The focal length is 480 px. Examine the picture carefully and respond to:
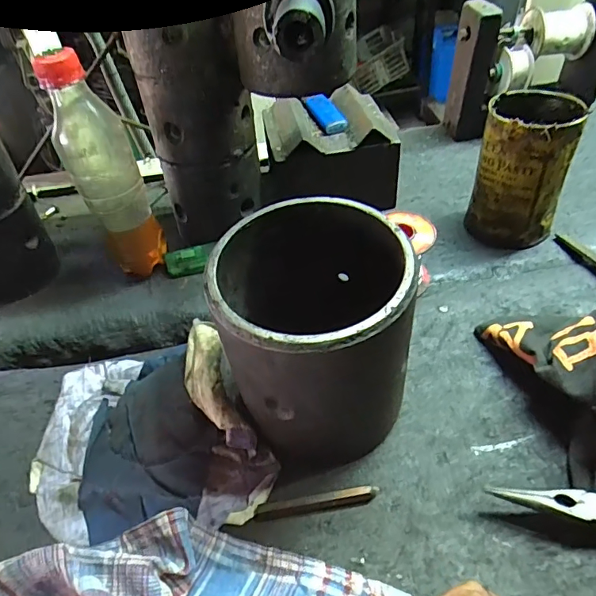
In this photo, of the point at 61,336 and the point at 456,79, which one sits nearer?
the point at 61,336

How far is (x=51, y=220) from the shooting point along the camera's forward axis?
0.534m

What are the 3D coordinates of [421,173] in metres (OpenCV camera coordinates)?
(0.141, -0.142, 0.543)

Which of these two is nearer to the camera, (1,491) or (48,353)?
(1,491)

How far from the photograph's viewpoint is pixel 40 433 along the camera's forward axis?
1.108 feet

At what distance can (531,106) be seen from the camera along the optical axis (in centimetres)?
41.4

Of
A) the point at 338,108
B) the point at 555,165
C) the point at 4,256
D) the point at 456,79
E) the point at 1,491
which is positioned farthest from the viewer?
the point at 456,79

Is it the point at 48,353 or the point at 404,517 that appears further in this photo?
the point at 48,353

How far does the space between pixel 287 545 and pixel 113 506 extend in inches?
4.29

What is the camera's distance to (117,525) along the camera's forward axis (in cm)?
28.8

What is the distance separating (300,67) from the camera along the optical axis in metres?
0.331

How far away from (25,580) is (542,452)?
0.300 meters

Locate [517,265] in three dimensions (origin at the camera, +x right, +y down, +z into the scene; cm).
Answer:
(19.3, -2.8, 41.7)

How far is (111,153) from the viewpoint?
1.226 feet

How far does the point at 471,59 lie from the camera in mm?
519

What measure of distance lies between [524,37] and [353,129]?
0.811 ft

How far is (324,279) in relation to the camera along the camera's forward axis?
1.060 feet

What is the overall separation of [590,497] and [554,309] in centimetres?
16.1

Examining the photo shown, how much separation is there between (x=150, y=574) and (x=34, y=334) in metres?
0.251

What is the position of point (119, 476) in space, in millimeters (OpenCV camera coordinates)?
(-114, 114, 303)

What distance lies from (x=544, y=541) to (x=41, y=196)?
1.927 feet

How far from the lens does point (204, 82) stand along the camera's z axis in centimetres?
35.9

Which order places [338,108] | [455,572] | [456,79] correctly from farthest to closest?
[456,79] → [338,108] → [455,572]
